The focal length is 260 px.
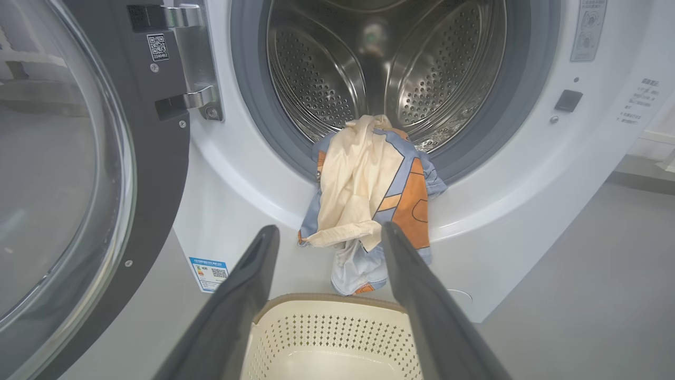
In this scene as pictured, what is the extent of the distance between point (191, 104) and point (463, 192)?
1.127ft

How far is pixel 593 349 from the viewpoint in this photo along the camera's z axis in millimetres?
486

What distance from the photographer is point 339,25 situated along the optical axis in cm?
51.4

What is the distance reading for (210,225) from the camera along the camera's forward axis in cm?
38.5

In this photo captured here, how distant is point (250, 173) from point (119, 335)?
405mm

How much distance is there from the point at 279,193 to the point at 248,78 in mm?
155

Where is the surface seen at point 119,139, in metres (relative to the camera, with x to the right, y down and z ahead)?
(-0.175, -0.035, 0.197)

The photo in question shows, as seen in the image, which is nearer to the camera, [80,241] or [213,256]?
[80,241]

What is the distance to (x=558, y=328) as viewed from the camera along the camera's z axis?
1.707 feet

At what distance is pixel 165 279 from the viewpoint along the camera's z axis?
0.529 m

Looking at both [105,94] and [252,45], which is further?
[252,45]

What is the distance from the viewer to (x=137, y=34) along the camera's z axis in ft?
0.614

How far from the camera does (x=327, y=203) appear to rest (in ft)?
1.053

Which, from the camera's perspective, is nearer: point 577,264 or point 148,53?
point 148,53

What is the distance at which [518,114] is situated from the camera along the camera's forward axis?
28.1 centimetres

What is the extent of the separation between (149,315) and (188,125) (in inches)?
16.84

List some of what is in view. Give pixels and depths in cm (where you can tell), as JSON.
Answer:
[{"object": "drum", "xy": [368, 63]}, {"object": "door", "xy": [153, 174], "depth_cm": 23.7}]

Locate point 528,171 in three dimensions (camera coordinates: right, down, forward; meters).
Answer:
(0.236, -0.014, 0.317)
